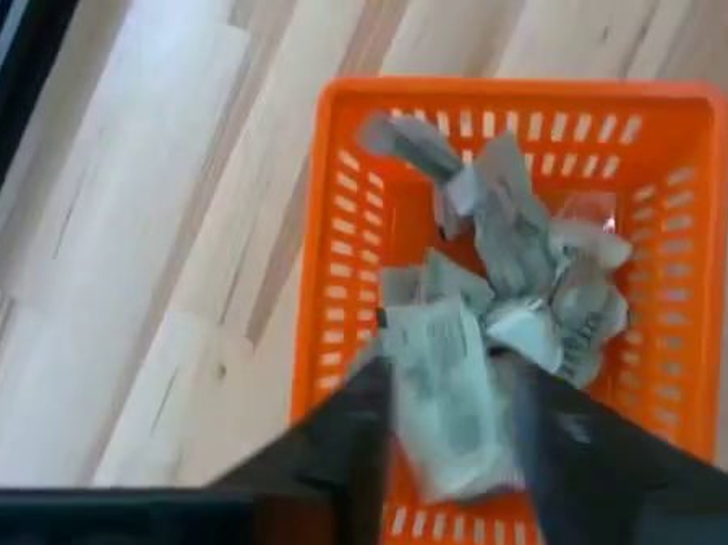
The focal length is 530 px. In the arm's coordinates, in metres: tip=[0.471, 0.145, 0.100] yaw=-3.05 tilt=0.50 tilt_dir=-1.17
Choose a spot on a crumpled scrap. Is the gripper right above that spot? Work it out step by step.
Crumpled scrap: pixel (443, 398)
Going straight down, the gripper lands at: (475, 380)
Offset right in the picture ≈ -0.010 m
Offset up in the picture ≈ -0.005 m
Picture right, in the arm's axes = (cos(yaw), sin(yaw)) = (cos(-3.05), sin(-3.05)) = (-0.996, -0.091)
Picture up, in the arm's axes = (-sin(yaw), cos(yaw)) = (0.091, -0.996)
Move = offset right · picture right + offset up · picture up = -0.010 · (-0.996, -0.091) + (-0.005) · (0.091, -0.996) = (0.010, 0.006) m
New position = tip + move = (0.471, 0.145) + (0.010, 0.006) = (0.481, 0.151) m
Distance to move = √(0.010² + 0.006²) = 0.012 m
Lined up (within 0.02 m)? 0.012 < 0.02, so yes
